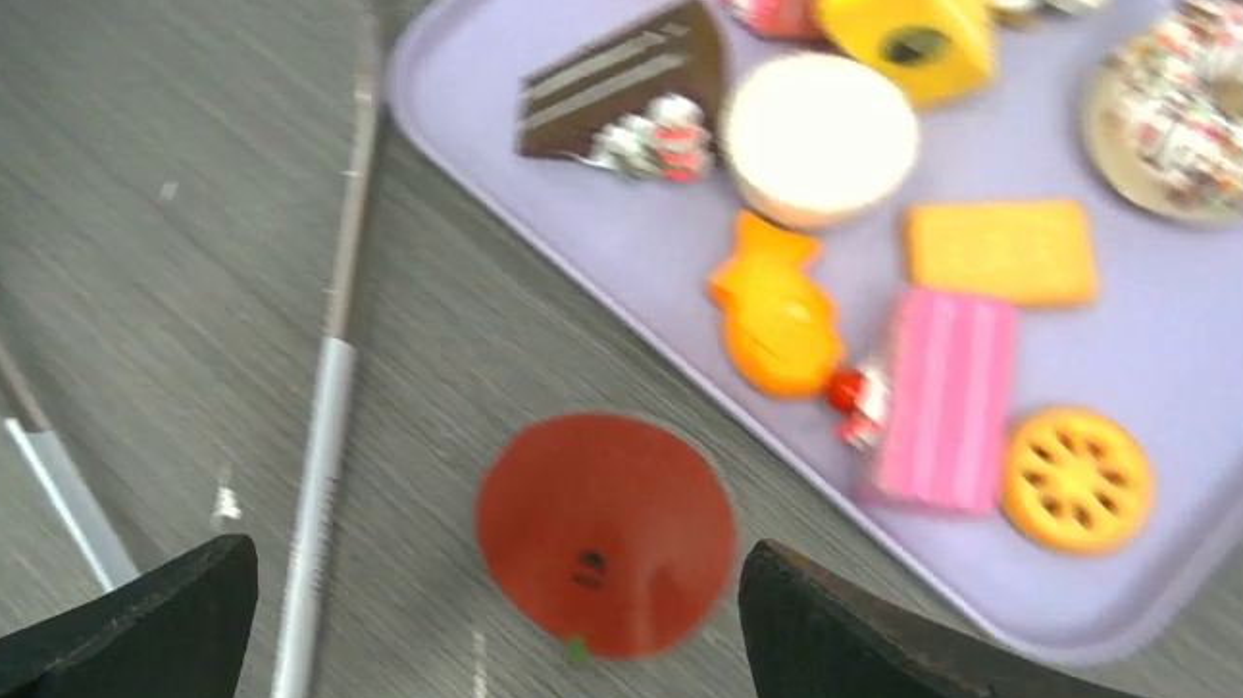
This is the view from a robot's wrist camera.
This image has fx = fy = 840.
With the orange coaster seen at (x=605, y=512) as the fixed target, is the orange biscuit seen at (x=1007, y=252) moved down or up in the image? Answer: down
Seen in the photo, is the chocolate cake slice seen at (x=657, y=60) positioned left or right of the orange biscuit seen at (x=1007, y=252)? Answer: left
Is the 4 in opening of the gripper wide enough for the orange coaster seen at (x=605, y=512)? Answer: Yep
